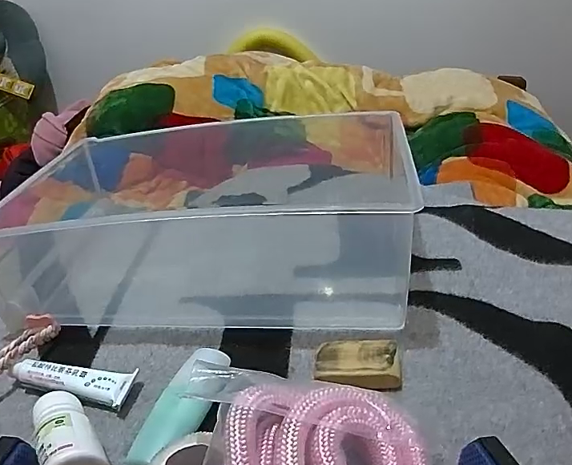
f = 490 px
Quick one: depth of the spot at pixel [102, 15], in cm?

168.2 centimeters.

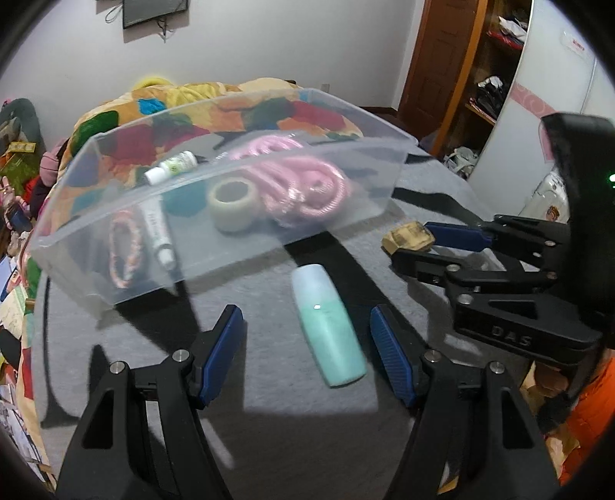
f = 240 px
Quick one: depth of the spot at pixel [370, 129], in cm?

18.1 centimeters.

